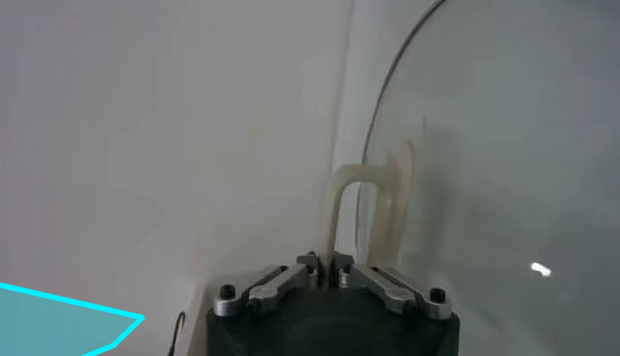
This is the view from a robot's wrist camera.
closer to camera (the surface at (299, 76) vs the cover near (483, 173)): the cover near (483, 173)
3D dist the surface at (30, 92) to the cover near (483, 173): 53.5cm
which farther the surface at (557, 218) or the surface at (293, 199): the surface at (293, 199)
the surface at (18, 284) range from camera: 50.7cm
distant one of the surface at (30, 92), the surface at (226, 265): the surface at (226, 265)
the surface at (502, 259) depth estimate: 13.9cm
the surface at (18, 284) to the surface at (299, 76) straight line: 55.2cm
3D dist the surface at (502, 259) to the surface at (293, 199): 38.9cm
